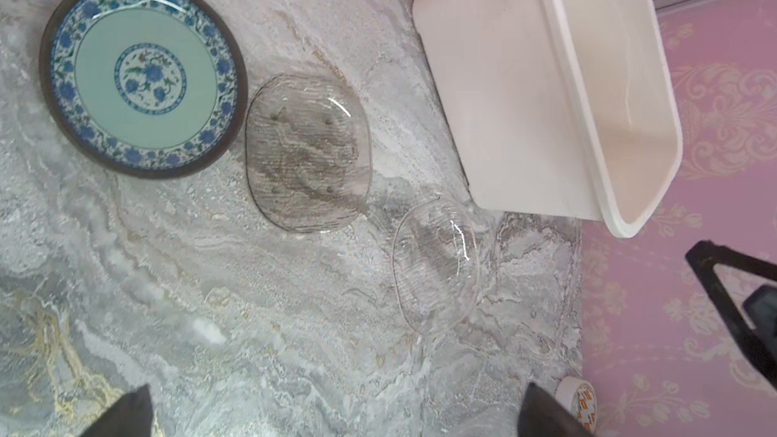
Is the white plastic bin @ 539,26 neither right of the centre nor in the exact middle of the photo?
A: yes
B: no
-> B
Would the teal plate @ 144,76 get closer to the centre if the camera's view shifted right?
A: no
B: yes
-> A
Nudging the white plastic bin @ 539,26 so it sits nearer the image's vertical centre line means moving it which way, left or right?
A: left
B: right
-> A
